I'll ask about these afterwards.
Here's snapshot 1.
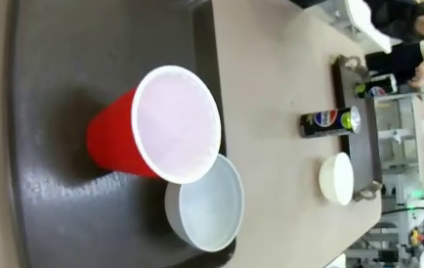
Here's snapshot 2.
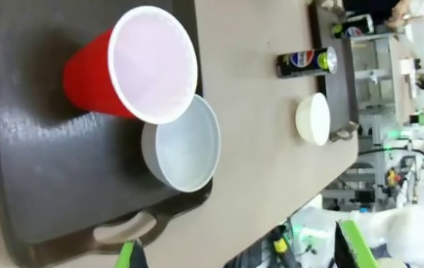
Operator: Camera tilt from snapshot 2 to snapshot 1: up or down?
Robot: up
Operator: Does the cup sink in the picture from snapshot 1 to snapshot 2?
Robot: no
